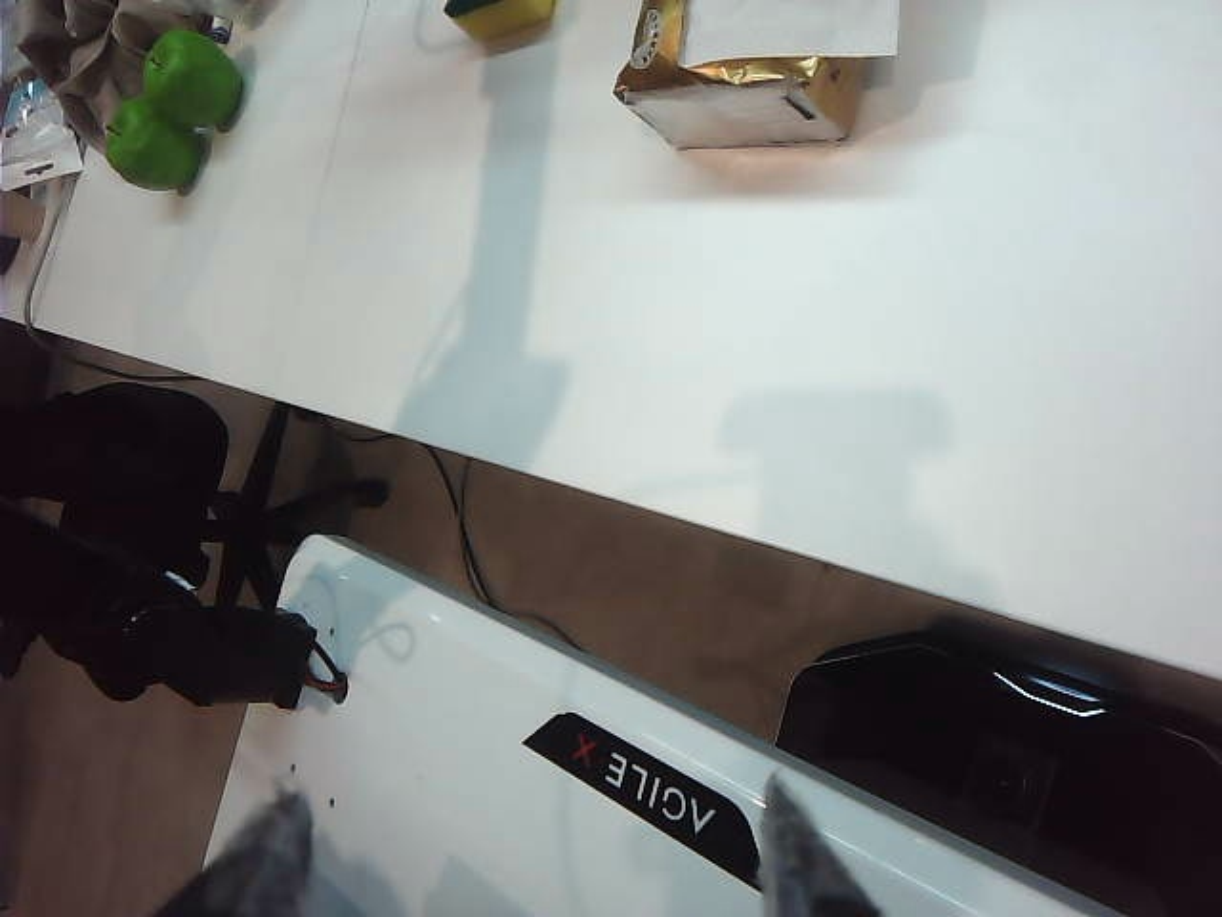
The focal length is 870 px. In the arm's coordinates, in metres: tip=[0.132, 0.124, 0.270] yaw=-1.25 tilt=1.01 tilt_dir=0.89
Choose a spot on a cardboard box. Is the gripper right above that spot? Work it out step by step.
Cardboard box: pixel (783, 77)
Where the gripper would land: (1109, 725)
Offset right in the image ≈ -0.076 m
Offset up in the image ≈ 0.240 m
Image right, in the arm's axes = (cos(yaw), sin(yaw)) = (cos(-1.25), sin(-1.25)) = (0.315, -0.949)
Image up, in the arm's axes = (-sin(yaw), cos(yaw)) = (0.949, 0.315)
Move = offset right × image right + offset up × image up = -0.076 × (0.315, -0.949) + 0.240 × (0.949, 0.315) = (0.204, 0.148) m
Goal = tip + move = (0.132, 0.124) + (0.204, 0.148) = (0.336, 0.272) m
Distance to move = √(0.204² + 0.148²) = 0.252 m
Lined up (within 0.02 m)? 0.252 ≥ 0.02, so no
